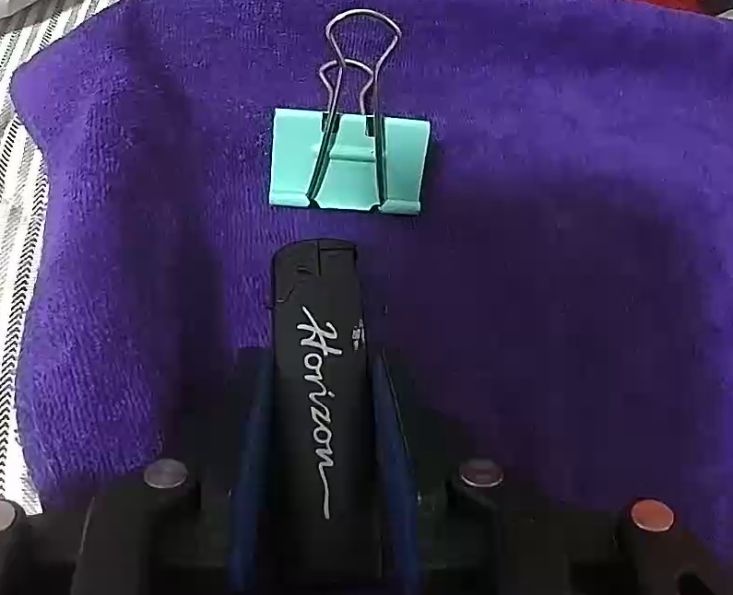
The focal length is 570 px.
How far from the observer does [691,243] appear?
168 millimetres

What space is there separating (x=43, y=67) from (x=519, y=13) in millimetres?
152

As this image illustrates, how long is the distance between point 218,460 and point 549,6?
0.173 metres

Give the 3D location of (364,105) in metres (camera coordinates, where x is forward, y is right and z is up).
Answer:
(0.166, 0.000, 0.058)

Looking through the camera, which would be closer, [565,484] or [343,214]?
[565,484]

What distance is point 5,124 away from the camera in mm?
160

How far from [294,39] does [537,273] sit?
3.88 inches

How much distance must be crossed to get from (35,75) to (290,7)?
0.079 metres

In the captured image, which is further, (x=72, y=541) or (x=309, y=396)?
(x=309, y=396)

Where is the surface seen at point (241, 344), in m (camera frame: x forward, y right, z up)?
(0.131, -0.029, -0.011)

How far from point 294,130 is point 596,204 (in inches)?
3.82

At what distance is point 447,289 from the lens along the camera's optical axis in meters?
0.146

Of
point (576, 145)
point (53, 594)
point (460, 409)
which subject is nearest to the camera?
point (53, 594)

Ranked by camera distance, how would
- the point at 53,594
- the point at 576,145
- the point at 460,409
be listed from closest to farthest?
1. the point at 53,594
2. the point at 460,409
3. the point at 576,145

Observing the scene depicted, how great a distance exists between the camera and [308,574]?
102mm

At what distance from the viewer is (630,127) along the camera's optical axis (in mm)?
187

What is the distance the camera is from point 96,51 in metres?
0.129

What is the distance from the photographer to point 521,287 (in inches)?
5.86

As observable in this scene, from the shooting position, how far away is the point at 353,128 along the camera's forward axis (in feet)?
0.461

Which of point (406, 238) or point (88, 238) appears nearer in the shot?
point (88, 238)

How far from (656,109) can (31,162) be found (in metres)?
0.229

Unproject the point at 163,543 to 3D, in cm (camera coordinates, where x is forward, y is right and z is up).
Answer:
(6.8, -2.6, -3.4)

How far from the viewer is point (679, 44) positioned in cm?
18.6
